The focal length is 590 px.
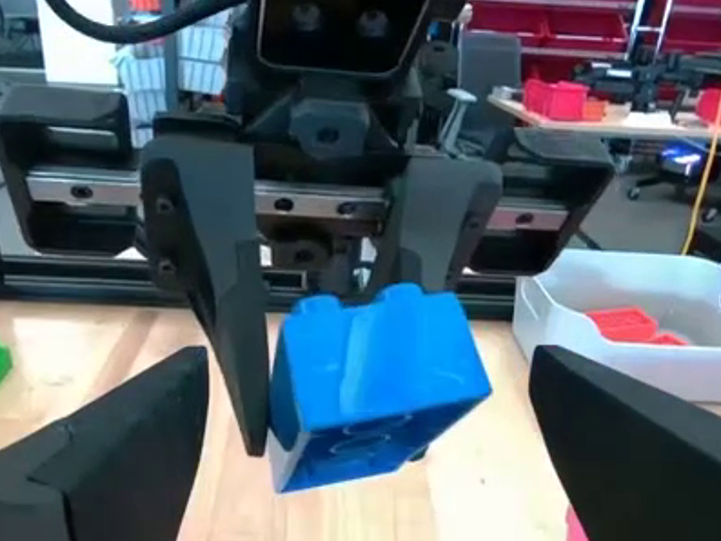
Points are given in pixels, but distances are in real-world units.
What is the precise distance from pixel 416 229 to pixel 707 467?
0.325 ft

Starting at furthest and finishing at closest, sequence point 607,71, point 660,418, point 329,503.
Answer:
point 607,71 → point 329,503 → point 660,418

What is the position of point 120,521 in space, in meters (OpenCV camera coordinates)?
(-0.029, 0.030, 0.068)

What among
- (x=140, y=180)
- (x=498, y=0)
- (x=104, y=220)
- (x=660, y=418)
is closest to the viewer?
(x=660, y=418)

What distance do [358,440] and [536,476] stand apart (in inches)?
13.43

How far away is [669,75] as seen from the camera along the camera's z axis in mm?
2355

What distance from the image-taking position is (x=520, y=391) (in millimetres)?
490

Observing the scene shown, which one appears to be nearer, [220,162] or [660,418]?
[660,418]

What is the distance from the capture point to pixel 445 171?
167 mm

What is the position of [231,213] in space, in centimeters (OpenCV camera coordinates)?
(-3.3, -1.4, 14.6)

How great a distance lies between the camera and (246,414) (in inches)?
4.78

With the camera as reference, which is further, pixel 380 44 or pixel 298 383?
pixel 380 44

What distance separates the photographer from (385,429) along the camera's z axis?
100mm

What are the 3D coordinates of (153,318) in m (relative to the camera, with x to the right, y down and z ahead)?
(-0.198, 0.046, 0.549)

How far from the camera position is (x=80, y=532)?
5.9cm

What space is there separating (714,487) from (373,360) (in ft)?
0.155

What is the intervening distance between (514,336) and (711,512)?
511 mm

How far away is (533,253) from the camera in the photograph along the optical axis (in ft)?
0.701

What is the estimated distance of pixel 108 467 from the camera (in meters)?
0.064

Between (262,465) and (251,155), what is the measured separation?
0.284 meters

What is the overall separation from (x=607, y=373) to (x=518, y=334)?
1.545ft

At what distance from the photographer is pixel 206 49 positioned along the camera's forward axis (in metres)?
2.330
